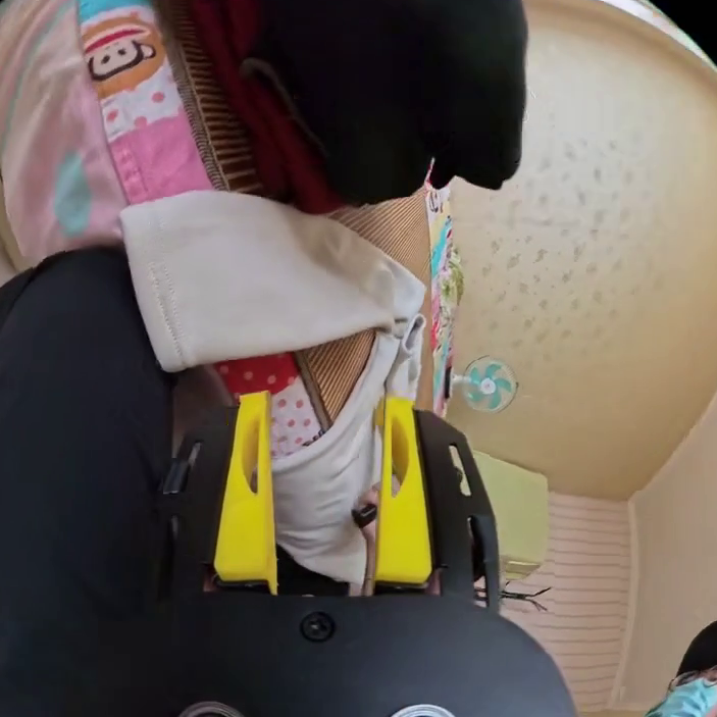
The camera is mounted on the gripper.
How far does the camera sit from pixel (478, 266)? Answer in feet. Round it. From the viewpoint of this photo, pixel (478, 266) is 7 feet away.
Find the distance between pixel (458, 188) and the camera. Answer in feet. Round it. Pixel (458, 188) sits 6 feet from the camera.
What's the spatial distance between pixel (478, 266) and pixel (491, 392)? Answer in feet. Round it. The real-world distance between pixel (478, 266) and pixel (491, 392) is approximately 3 feet.
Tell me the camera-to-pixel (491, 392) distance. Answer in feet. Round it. In camera coordinates, pixel (491, 392) has a depth of 7 feet.
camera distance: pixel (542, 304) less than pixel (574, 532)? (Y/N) Y
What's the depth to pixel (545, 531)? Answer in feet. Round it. The range from the camera to pixel (545, 531) is 8 feet.
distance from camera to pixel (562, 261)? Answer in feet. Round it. From where the picture was taken, pixel (562, 261) is about 6 feet away.
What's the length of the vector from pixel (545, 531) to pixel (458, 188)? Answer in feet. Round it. From pixel (545, 531) to pixel (458, 188) it is 11 feet.
